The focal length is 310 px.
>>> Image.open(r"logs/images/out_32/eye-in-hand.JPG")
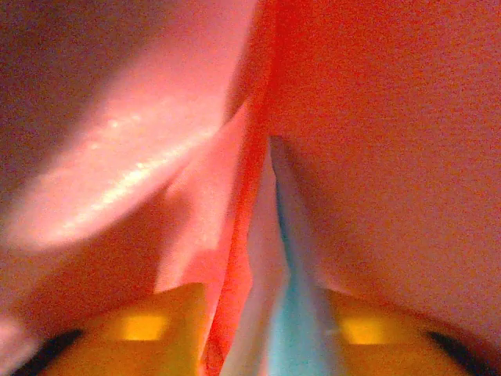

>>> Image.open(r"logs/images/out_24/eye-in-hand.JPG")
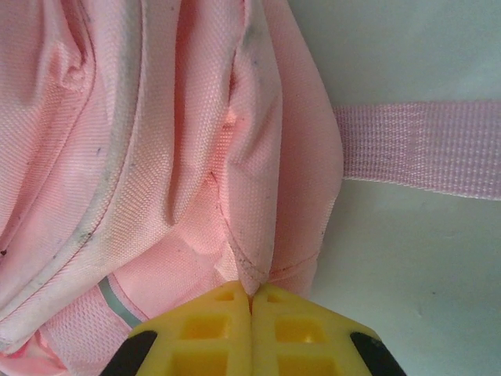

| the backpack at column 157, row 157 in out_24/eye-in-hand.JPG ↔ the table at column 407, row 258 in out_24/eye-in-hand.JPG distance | 3.3 in |
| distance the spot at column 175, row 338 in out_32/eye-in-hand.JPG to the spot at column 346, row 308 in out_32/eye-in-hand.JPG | 1.6 in |
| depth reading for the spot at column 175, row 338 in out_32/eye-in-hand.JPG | 2.5 in |
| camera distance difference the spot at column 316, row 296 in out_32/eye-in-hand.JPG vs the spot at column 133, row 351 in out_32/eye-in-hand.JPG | 0.9 in |
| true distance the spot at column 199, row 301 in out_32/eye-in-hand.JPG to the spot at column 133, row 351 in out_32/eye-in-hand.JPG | 0.9 in |
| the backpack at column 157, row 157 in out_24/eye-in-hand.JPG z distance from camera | 3.5 in |
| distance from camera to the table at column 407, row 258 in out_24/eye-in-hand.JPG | 3.9 in |
